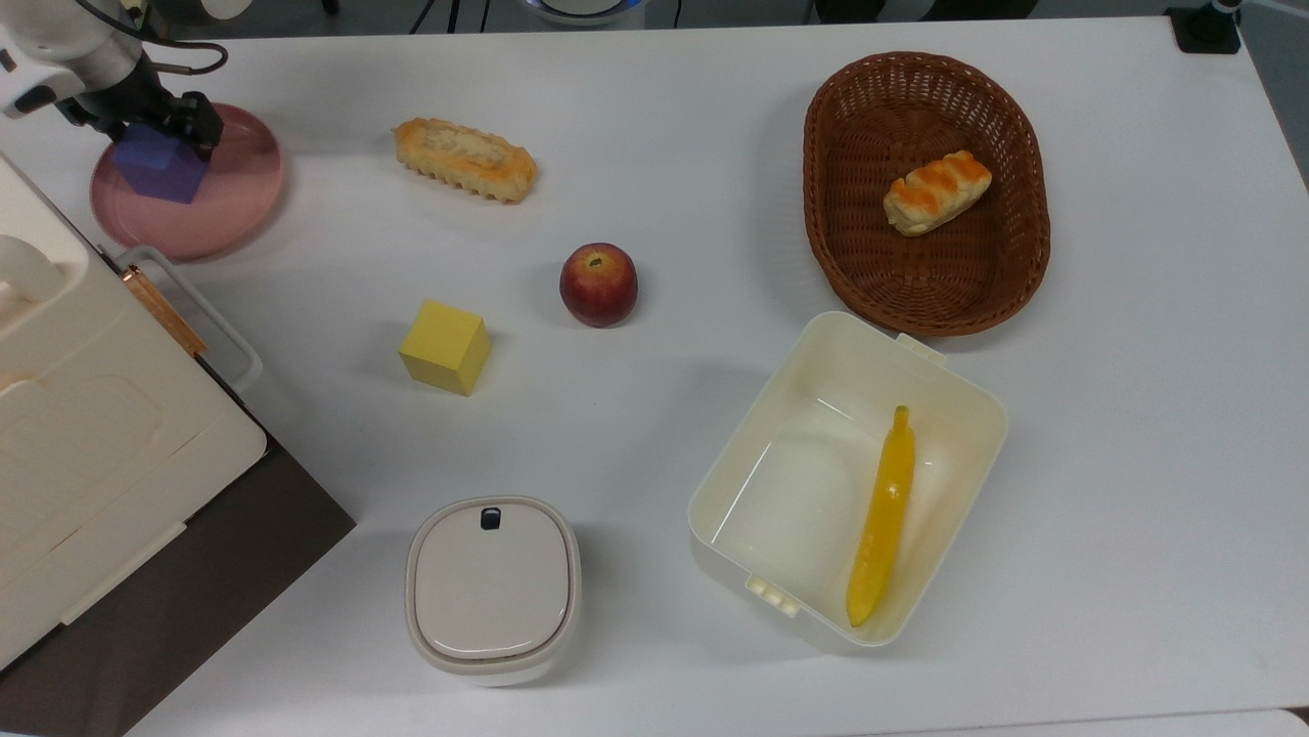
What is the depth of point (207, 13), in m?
0.709
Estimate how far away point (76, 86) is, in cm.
76.4
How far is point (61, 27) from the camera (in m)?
0.706
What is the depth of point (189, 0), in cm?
69.2
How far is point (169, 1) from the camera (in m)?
0.690
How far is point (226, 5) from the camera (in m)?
0.712
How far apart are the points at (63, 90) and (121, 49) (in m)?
0.059
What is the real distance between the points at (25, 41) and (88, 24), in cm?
4.9
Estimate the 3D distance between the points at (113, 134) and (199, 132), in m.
0.110
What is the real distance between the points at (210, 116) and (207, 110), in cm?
0.8
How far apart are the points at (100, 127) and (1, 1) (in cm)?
25.6
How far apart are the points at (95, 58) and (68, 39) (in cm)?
3.0
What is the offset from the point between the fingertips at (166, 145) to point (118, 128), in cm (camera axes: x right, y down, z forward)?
-3.6, -1.2, -2.4
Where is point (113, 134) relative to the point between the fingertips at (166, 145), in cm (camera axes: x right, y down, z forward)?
-3.8, -0.4, -3.1
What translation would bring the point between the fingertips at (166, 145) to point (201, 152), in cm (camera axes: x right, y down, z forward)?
4.7, 1.1, -1.8
